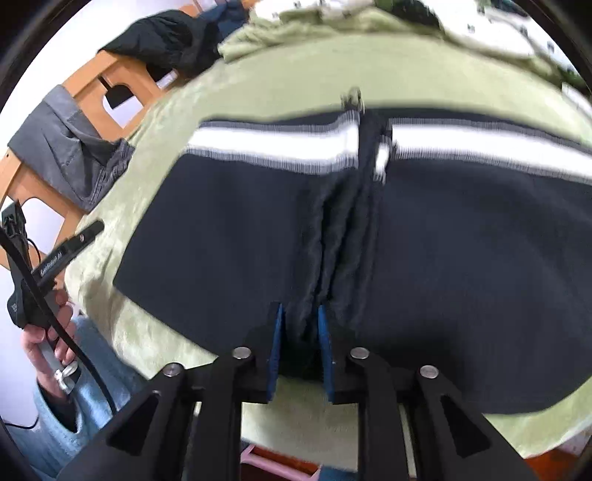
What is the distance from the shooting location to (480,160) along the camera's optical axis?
0.470 feet

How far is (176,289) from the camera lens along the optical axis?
0.548 feet

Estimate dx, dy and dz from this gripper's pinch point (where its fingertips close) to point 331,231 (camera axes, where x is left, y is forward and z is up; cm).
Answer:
(-2.0, 2.5, 5.1)

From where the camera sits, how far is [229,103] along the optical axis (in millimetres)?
366

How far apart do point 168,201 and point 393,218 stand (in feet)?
0.718

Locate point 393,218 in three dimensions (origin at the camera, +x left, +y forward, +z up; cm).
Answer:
(-6.6, 15.2, 2.4)

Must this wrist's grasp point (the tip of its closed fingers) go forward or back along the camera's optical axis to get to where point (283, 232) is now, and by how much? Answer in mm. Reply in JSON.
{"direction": "forward", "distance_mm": 33}

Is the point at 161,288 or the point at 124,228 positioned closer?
the point at 161,288

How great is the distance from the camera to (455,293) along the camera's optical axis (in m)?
0.120

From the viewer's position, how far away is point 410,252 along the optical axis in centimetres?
13.9

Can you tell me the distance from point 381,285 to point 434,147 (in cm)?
13.4

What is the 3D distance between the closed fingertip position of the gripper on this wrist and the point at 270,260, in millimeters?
46

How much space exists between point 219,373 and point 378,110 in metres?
0.252

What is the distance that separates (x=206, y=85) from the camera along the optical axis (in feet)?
1.695

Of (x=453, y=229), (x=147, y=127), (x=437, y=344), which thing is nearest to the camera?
(x=437, y=344)

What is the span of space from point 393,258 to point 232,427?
0.130 meters

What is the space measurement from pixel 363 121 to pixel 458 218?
11.8cm

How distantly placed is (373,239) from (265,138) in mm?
145

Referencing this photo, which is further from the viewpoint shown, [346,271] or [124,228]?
[124,228]

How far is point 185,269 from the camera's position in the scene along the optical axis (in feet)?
0.565

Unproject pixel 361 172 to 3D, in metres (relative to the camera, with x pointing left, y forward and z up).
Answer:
(-0.048, 0.166, 0.062)

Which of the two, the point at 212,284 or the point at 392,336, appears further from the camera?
the point at 212,284

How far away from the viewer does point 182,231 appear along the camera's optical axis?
18.9 cm

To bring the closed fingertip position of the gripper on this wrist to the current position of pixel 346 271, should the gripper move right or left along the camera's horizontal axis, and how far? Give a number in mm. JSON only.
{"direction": "right", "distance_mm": 29}

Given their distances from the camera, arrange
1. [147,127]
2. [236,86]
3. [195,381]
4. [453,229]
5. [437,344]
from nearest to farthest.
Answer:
[195,381] < [437,344] < [453,229] < [236,86] < [147,127]

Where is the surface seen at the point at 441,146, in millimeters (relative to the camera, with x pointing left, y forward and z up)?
(-125, 159, 94)

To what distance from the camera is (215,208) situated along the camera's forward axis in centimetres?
18.9
